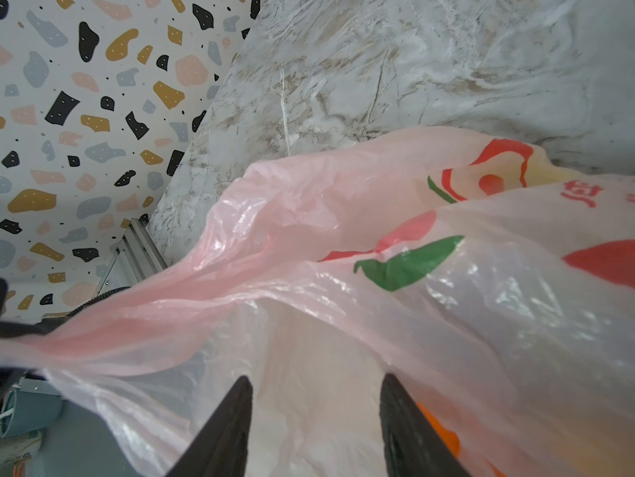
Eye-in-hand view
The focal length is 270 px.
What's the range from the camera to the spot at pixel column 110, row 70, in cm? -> 45.2 centimeters.
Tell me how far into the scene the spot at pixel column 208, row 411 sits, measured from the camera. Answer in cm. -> It's 11.8 centimeters away.
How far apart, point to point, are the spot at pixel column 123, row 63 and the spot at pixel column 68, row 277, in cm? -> It comes to 41.0 centimeters.
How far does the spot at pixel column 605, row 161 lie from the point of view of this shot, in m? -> I'd say 0.193 meters.
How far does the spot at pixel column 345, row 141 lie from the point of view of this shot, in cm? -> Close to 31.7 centimeters.
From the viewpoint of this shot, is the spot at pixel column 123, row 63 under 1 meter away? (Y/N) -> Y
